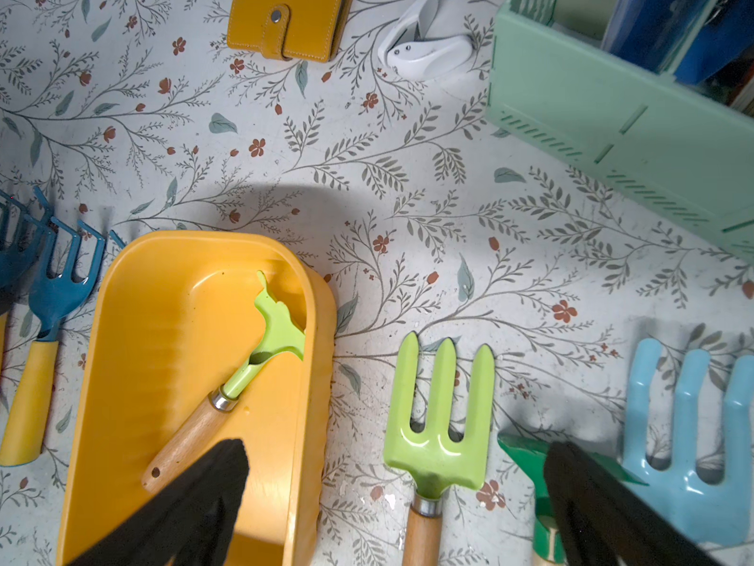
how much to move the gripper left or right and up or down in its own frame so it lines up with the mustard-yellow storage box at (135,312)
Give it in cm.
left by 20.2 and down by 4.3
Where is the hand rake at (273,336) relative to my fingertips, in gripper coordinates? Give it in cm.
left by 10.3, down by 6.7 and forward by 14.6
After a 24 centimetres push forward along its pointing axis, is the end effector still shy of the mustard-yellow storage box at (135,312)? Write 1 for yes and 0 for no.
0
